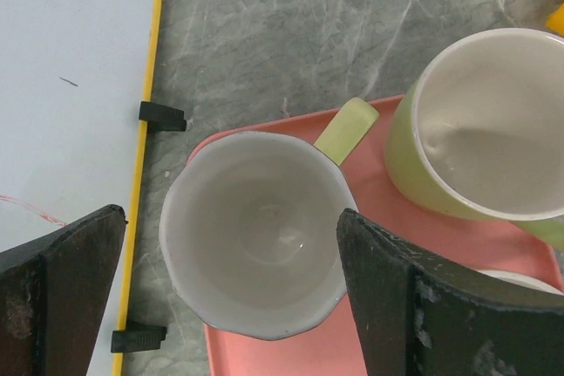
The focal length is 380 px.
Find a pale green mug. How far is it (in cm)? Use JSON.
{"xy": [499, 145], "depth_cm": 21.4}
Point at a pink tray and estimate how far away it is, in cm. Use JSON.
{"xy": [482, 244], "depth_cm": 23.9}
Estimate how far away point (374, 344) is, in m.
0.106
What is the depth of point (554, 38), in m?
0.155
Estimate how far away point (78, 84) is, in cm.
23.5
